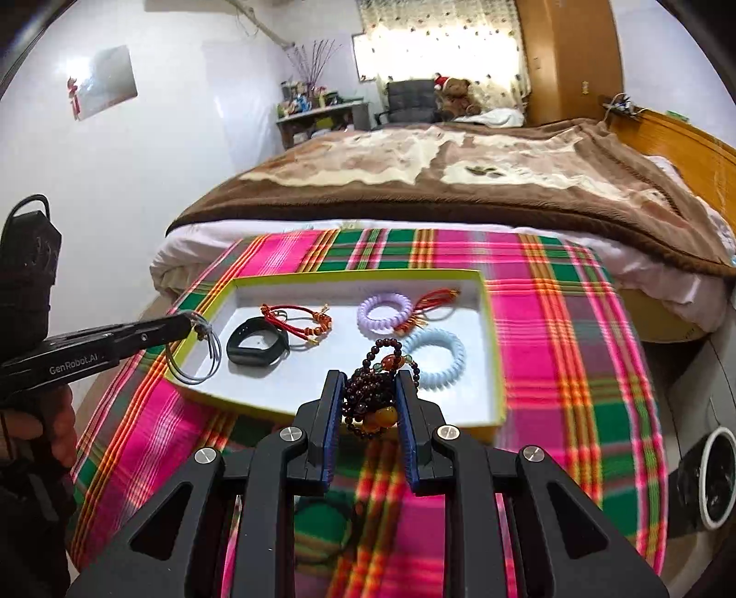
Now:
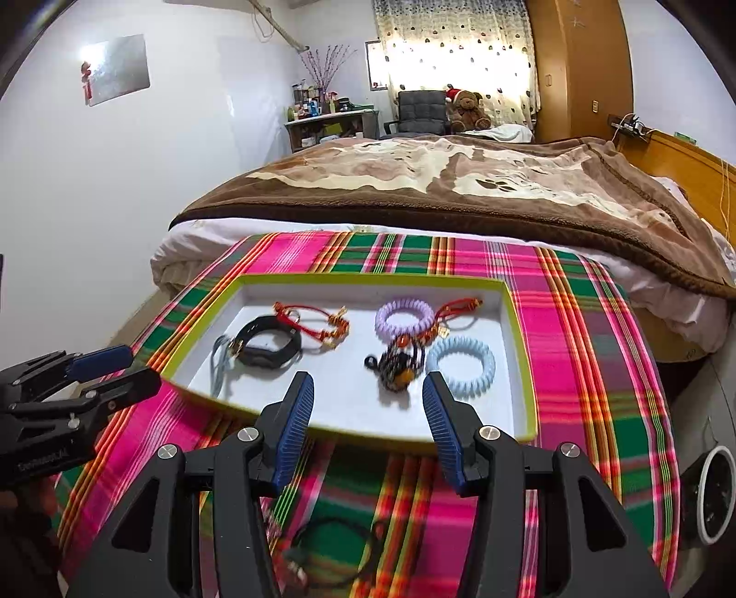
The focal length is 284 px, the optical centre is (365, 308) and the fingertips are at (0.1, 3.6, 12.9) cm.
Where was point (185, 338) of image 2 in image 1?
[184, 341]
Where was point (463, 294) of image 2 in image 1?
[441, 285]
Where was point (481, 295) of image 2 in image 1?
[459, 285]
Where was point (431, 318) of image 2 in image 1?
[409, 311]
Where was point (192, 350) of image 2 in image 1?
[191, 352]
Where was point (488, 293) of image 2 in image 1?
[465, 283]
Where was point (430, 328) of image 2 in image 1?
[408, 320]
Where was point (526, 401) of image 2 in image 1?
[497, 390]
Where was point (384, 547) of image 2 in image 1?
[364, 526]
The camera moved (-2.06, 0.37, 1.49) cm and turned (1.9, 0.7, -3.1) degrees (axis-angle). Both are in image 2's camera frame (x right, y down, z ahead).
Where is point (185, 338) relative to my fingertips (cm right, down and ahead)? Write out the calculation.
Match in image 1: (184, 341)
Lens distortion: too large to triangulate
Depth ~ 22.2 cm
Right of the camera ~ -16.6 cm
Down from the camera ~ 2.7 cm
From the fingertips = (right, down, depth) - fingertips = (-16.6, 2.7, 22.2) - (0.1, 3.6, 12.9) = (-16.7, -0.9, 9.3) cm
If I closed now, would that point be between the fingertips? no
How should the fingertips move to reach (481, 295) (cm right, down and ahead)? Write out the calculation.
Match in image 1: (459, 285)
Lens distortion: too large to triangulate
Depth ~ 24.4 cm
Right of the camera ~ 10.6 cm
Down from the camera ~ -1.3 cm
From the fingertips = (right, down, depth) - fingertips = (10.6, -1.3, 24.4) - (0.1, 3.6, 12.9) = (10.5, -4.9, 11.5) cm
If I closed now, would that point be between the fingertips? no
